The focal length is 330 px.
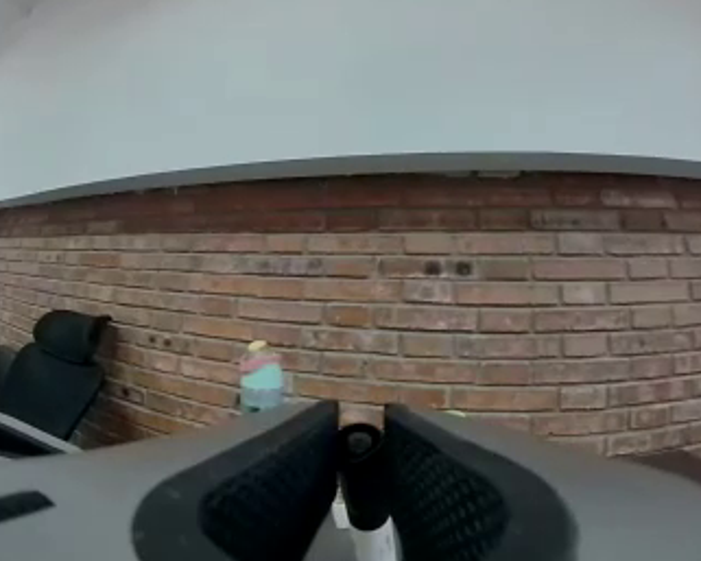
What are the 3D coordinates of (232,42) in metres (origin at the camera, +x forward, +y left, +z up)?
(0.822, 0.366, 0.707)

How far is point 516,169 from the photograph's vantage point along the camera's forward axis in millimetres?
678

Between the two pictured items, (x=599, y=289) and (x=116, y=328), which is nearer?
(x=599, y=289)

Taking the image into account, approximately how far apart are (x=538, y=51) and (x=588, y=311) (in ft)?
2.071

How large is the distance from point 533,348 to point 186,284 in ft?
3.040

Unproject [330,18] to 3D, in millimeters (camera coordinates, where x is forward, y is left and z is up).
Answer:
(751, 63, 721)

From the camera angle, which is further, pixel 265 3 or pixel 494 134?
pixel 265 3

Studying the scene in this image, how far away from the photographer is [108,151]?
89.2 centimetres

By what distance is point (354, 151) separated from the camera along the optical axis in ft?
2.248

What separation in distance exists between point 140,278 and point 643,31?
163.0 cm

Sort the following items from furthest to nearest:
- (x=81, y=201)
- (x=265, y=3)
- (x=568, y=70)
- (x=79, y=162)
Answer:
(x=81, y=201) > (x=79, y=162) > (x=265, y=3) > (x=568, y=70)

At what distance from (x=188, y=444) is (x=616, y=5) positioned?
119.8 centimetres

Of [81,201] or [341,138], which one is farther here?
[81,201]

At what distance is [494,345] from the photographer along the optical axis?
2.299ft

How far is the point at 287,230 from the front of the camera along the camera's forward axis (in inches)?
33.56

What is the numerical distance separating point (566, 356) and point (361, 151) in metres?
0.654

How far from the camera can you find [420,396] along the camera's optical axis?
72.8cm

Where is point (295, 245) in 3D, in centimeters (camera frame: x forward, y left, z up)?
(84.2, 14.1, 8.9)

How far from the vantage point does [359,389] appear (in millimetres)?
764

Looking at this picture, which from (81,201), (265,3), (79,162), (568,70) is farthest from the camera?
(81,201)

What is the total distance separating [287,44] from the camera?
77.1 centimetres

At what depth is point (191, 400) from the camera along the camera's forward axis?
34.21 inches

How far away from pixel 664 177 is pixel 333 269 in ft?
2.977
